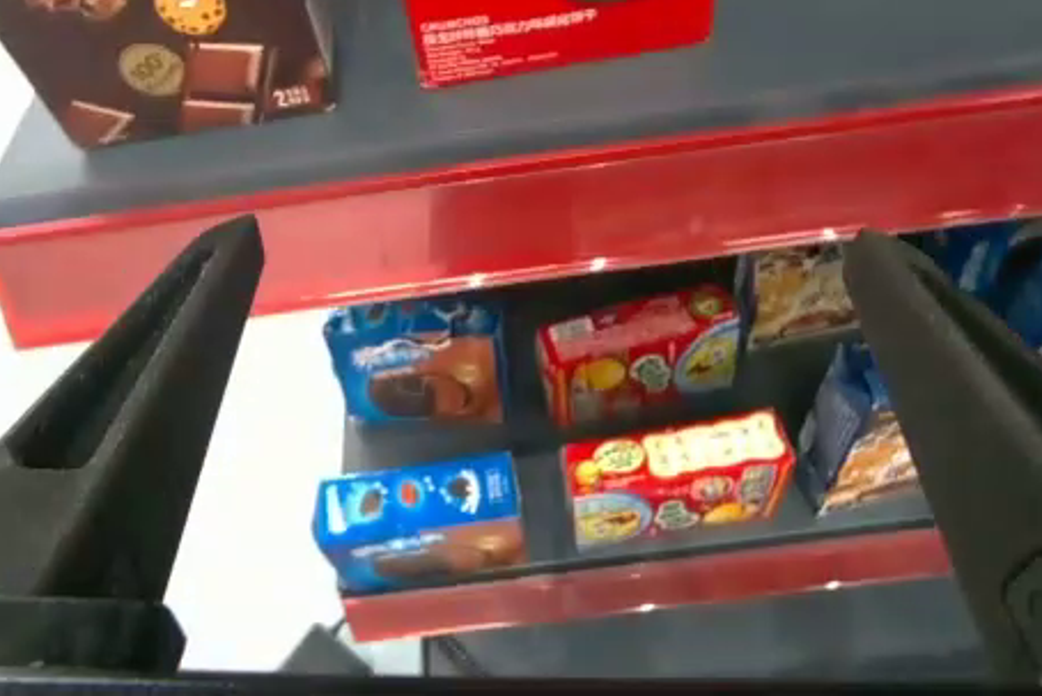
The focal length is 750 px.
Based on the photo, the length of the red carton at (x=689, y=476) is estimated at 145 mm.
